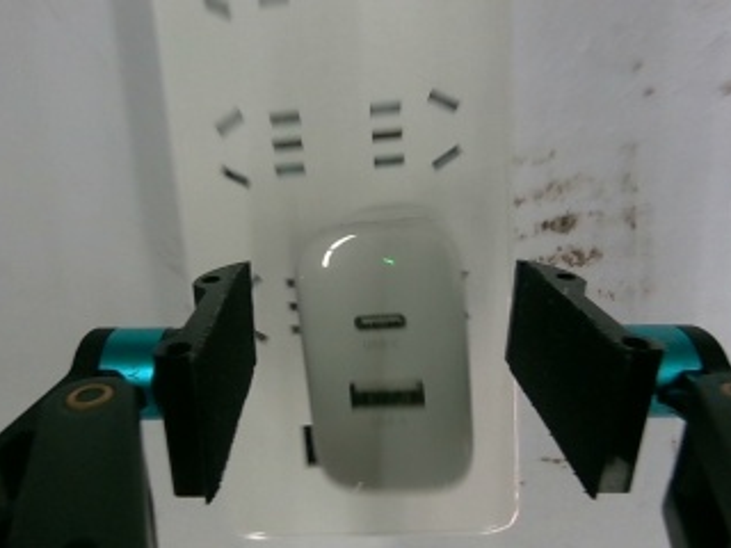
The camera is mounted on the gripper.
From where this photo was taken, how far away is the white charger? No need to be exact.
12 cm
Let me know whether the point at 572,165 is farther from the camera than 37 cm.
No
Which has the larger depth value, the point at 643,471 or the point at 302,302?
The point at 643,471
